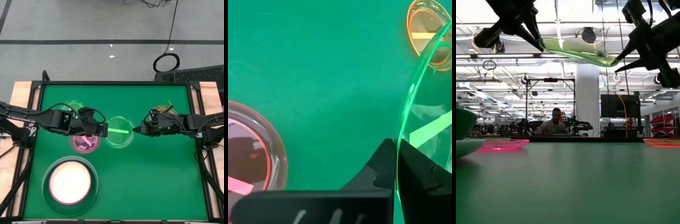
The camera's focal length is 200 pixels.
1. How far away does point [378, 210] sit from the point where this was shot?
3.5 centimetres.
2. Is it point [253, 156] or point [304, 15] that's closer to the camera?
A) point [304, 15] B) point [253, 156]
B
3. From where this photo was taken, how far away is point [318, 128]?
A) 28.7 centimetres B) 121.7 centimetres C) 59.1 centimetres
A
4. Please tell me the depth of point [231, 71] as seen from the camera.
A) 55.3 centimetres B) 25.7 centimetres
B
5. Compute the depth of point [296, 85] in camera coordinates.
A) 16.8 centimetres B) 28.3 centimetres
B
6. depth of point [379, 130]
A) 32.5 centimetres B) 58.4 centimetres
A
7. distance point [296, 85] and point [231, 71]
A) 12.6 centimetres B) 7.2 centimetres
B
